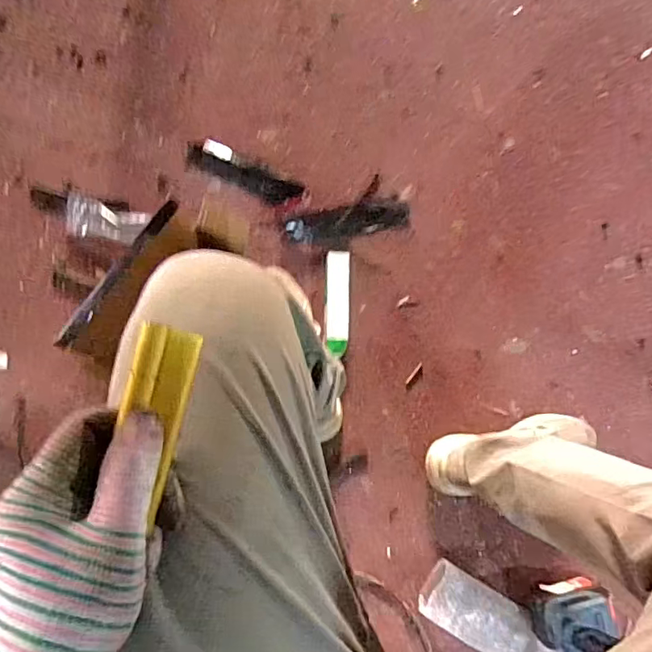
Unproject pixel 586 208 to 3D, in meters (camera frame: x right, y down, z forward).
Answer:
(0.487, -0.220, 1.000)

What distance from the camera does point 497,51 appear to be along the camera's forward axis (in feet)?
3.379

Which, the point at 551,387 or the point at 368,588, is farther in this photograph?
the point at 551,387

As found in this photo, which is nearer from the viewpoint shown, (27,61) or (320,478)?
(320,478)

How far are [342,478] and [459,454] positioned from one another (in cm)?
19.1

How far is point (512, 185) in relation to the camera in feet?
3.231

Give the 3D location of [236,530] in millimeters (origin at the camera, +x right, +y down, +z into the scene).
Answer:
(-50, 114, 297)

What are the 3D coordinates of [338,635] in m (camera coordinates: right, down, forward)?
(0.008, 0.190, 0.327)

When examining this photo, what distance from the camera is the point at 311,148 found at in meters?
0.949

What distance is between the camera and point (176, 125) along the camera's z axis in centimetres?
94.4

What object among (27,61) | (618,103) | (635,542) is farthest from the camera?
(618,103)

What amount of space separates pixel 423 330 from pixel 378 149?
34.3 centimetres

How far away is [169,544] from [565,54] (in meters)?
1.162

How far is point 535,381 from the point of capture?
0.933 metres

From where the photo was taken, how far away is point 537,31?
1056 millimetres

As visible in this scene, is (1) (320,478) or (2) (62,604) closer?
(2) (62,604)

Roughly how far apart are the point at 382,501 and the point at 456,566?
0.494 feet

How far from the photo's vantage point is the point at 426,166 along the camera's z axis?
978 mm

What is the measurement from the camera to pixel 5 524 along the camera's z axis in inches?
9.39

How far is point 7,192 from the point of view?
0.888m

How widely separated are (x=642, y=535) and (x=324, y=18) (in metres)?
0.959

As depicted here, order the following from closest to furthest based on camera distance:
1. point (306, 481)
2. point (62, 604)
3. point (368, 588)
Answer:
point (62, 604) < point (306, 481) < point (368, 588)

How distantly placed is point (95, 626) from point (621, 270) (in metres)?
1.014
